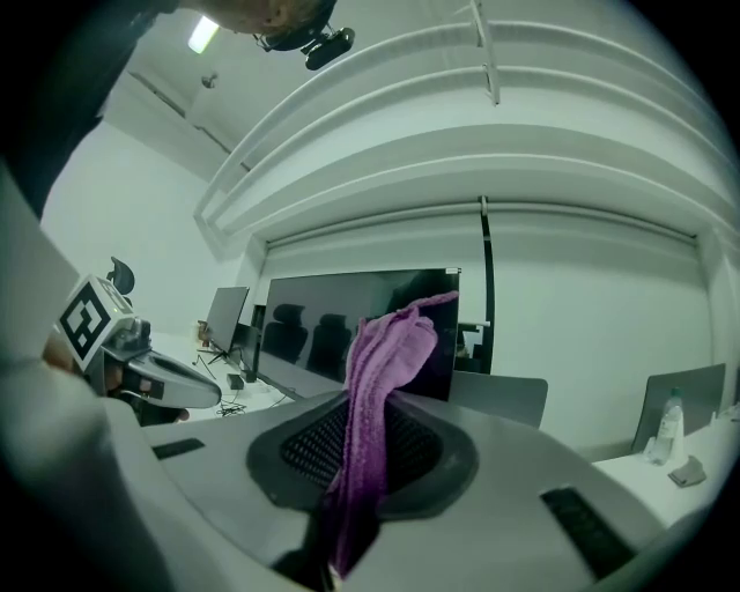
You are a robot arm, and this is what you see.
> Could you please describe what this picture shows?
This is a fisheye view of a white-walled office with desks, screens, a plastic bottle and a device bearing a black-and-white square marker, with a purple cloth hanging in the foreground.
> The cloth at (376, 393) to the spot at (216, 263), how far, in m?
2.403 m.
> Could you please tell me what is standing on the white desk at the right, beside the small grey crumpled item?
A clear plastic bottle with a green cap is standing there.
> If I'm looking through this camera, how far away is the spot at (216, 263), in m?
1.624 m.
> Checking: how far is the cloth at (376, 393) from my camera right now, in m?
0.089 m.
